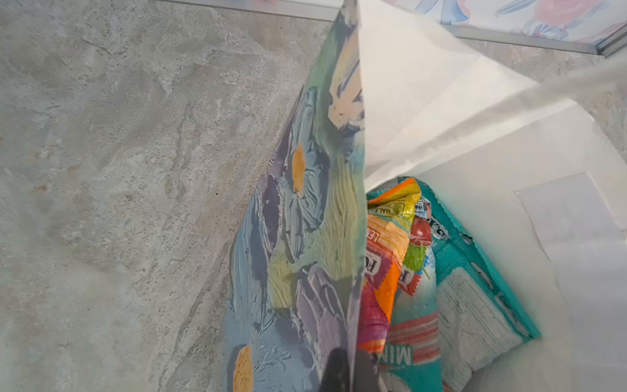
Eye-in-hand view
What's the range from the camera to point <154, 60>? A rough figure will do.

14 inches

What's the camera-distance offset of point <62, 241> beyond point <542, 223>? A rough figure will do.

5 inches

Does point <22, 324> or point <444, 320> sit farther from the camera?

point <22, 324>

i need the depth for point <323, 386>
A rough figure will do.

3 inches

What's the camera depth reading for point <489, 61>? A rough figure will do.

5 inches

